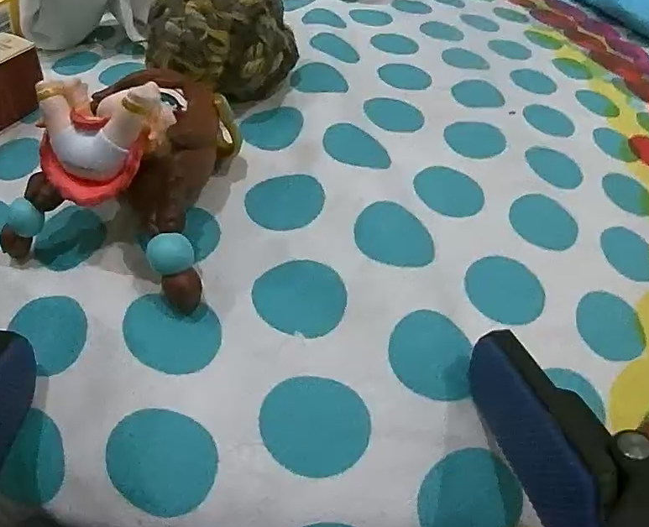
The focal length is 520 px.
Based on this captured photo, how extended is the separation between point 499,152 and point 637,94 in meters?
0.123

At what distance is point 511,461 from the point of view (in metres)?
0.096

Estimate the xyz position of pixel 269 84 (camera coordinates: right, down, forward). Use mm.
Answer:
(-20, -68, 187)

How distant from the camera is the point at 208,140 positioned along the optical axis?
0.138m

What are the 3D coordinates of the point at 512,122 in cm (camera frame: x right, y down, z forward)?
(7.9, -5.5, 19.8)

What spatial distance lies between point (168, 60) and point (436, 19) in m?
0.171

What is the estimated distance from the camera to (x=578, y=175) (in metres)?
0.179

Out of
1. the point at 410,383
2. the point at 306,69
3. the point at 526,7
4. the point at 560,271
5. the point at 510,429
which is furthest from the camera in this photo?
the point at 526,7

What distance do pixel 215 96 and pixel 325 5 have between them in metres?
0.157

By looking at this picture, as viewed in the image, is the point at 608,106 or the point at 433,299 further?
the point at 608,106

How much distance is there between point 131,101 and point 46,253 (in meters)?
0.058

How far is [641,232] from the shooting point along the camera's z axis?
161 millimetres

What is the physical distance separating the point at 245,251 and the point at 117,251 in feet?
0.121

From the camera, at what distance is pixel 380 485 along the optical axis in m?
0.104

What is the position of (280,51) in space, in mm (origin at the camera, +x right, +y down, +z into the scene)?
(-15, -78, 179)

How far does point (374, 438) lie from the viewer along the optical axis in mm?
112

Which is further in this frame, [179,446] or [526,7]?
[526,7]

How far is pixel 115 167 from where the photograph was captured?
4.38 inches

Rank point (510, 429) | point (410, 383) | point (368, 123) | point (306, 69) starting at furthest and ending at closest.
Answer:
point (306, 69)
point (368, 123)
point (410, 383)
point (510, 429)

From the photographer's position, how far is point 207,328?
0.414 ft

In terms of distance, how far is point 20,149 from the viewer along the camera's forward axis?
0.165 metres

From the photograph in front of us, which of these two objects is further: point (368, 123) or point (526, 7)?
point (526, 7)

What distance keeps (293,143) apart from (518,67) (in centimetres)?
13.5
